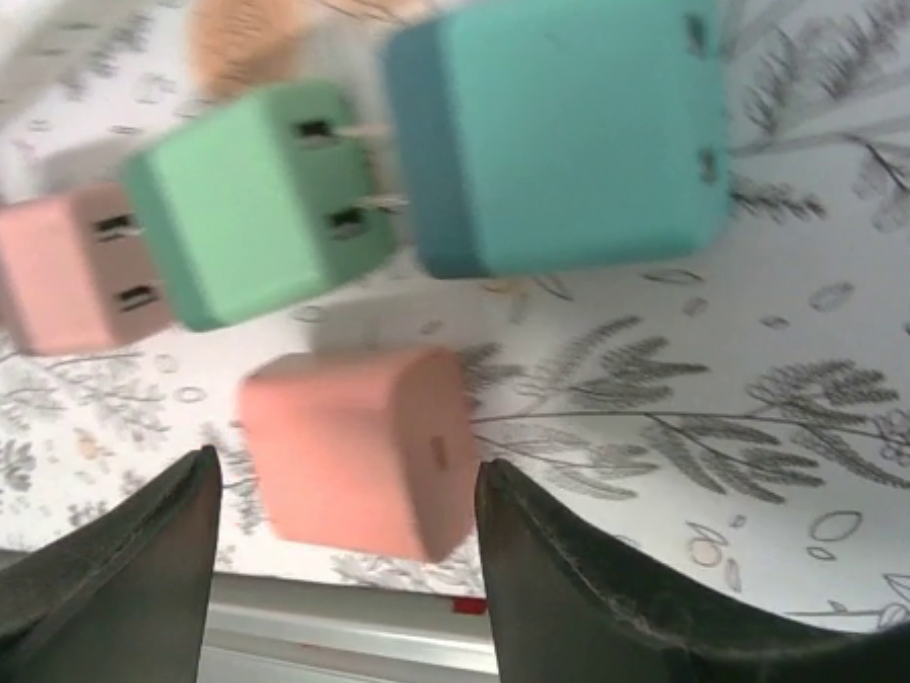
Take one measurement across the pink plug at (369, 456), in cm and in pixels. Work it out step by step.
Real size ≈ 4.9 cm
Endpoints: (252, 461), (479, 452)
Apparent size = √((479 - 252)² + (461 - 452)²) = 227 px
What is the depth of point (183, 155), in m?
0.155
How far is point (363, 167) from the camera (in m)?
0.160
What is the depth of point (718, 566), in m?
0.151
